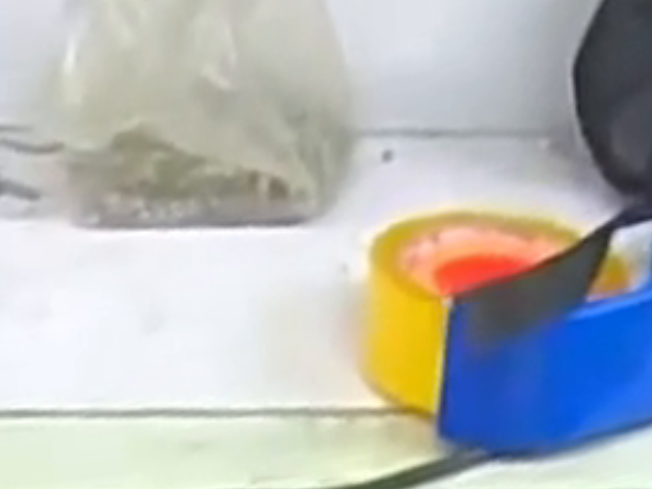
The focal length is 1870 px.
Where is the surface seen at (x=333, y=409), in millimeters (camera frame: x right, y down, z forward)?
(3, 68, 773)

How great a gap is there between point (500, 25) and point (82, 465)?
1.442ft

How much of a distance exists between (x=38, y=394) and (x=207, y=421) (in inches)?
2.76

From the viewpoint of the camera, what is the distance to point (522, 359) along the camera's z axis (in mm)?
742

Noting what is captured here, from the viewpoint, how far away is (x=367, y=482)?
73.3 centimetres

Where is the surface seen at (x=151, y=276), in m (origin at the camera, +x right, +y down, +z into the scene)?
(-0.078, 0.014, 0.832)

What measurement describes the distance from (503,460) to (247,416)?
105 millimetres

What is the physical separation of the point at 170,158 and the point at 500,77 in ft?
0.843

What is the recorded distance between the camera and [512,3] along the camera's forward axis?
1.044 m

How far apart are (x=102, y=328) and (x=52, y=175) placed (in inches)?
5.48

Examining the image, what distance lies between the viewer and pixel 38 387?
759mm

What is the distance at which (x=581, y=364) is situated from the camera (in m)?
0.755

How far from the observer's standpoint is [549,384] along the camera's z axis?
2.478 feet

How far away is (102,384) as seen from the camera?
2.510 feet

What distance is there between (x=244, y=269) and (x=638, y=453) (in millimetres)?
192

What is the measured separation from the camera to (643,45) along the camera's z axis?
0.973 meters

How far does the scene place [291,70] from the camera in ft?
2.841

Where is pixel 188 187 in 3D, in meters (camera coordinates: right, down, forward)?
(-0.064, -0.026, 0.872)
